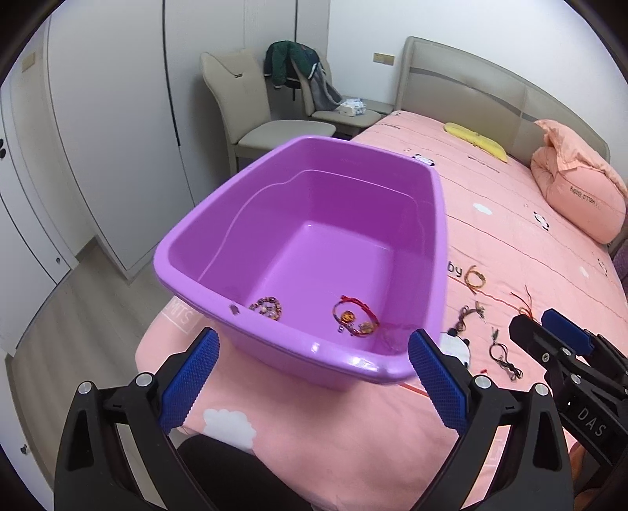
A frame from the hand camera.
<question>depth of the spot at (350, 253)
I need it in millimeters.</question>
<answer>~449 mm</answer>
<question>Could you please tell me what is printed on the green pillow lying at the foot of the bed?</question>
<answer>The green-yellow pillow is near the headboard, not the foot.</answer>
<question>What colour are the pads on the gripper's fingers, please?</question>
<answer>The pads on the gripper's fingers are blue.</answer>
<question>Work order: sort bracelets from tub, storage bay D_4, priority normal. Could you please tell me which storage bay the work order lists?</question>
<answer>Storage bay D_4</answer>
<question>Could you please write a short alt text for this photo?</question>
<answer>A robotic gripper faces a plastic tub holding bracelets on a bed in a bedroom.</answer>
